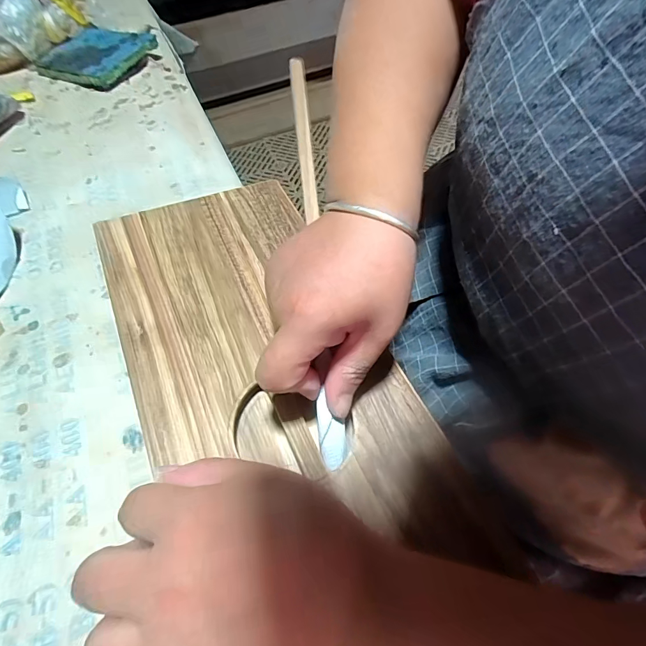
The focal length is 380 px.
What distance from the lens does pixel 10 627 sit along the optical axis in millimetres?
191

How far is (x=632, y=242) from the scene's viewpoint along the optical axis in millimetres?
137

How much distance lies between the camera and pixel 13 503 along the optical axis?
0.223 m

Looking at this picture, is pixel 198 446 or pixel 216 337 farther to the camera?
pixel 216 337

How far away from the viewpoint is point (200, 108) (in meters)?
0.454

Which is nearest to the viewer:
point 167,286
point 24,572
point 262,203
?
point 24,572

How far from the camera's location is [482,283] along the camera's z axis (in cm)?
23.0

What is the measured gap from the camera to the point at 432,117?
0.726 ft

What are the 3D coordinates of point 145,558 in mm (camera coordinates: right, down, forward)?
(-70, 93, 150)

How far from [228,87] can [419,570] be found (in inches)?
82.95

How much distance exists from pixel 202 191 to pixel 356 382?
25.9 cm

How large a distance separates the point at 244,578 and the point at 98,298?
24.2cm

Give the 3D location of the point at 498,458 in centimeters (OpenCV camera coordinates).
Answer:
(13.2, 10.1, 28.6)

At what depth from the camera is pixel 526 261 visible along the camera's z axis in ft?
0.599

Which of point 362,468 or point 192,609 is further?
point 362,468

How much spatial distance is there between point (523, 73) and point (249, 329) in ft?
0.655

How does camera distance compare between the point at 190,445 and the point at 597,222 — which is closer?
the point at 597,222

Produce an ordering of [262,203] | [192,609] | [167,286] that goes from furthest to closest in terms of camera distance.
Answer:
[262,203] > [167,286] > [192,609]

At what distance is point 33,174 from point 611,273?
475mm

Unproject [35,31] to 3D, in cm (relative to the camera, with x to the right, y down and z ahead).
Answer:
(-39.6, -40.1, 52.4)

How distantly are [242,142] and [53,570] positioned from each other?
171.7 cm

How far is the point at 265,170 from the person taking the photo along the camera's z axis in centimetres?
156.2

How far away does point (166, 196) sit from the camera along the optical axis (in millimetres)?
363
